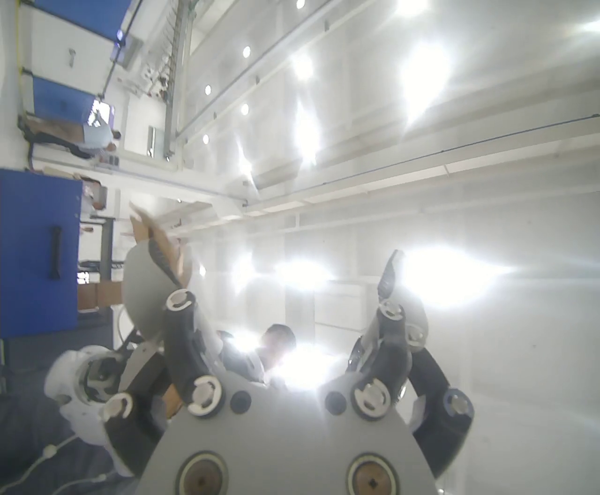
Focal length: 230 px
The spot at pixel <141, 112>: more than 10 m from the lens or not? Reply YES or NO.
NO

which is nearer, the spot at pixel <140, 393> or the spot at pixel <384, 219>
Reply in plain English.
Between the spot at pixel <140, 393> and the spot at pixel <384, 219>, the one more in the foreground is the spot at pixel <140, 393>.

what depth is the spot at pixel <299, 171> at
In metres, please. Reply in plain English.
The spot at pixel <299, 171> appears at a camera distance of 5.14 m.

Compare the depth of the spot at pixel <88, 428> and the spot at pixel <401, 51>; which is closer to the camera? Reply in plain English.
Of the spot at pixel <88, 428> and the spot at pixel <401, 51>, the camera is closer to the spot at pixel <88, 428>.

